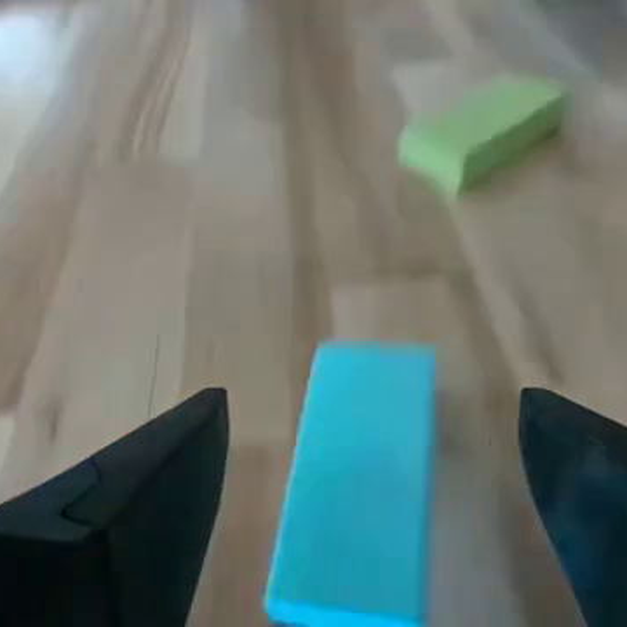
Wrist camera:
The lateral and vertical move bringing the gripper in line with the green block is 1 inch to the right and 2 inches up.
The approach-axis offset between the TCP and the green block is 5 inches.
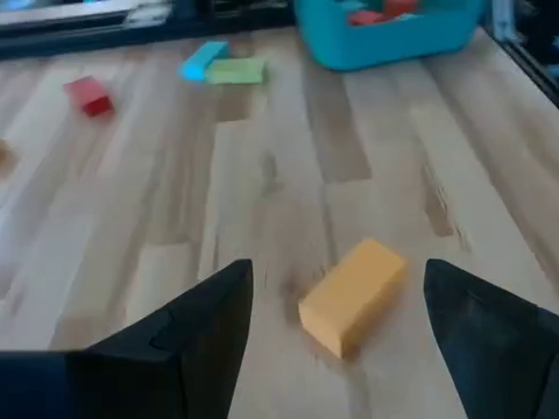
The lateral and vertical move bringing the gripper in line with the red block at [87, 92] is 10 inches to the left and 2 inches up.
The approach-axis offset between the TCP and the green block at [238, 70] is 13 inches.
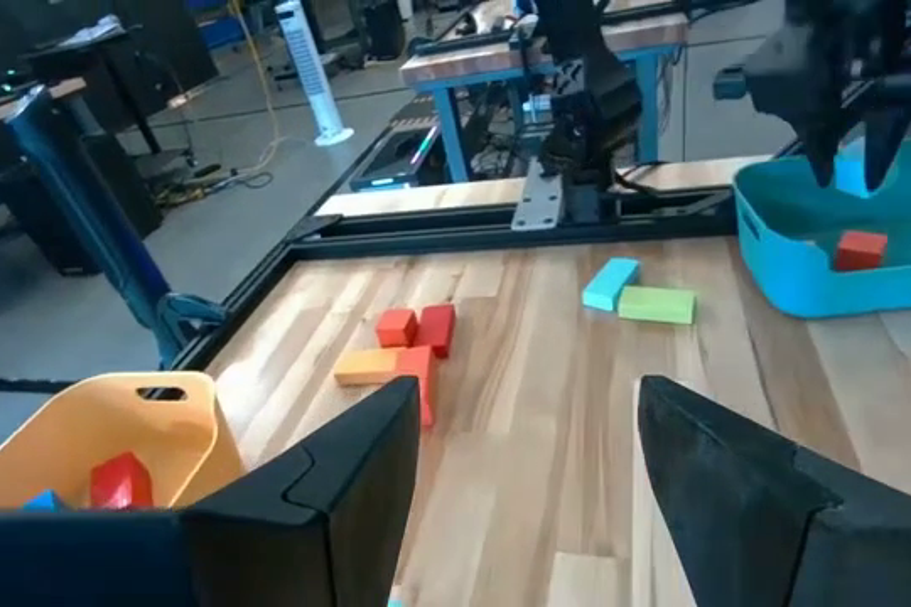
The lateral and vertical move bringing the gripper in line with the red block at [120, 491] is 11 inches to the left and 8 inches down.
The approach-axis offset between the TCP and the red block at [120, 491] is 9 inches.
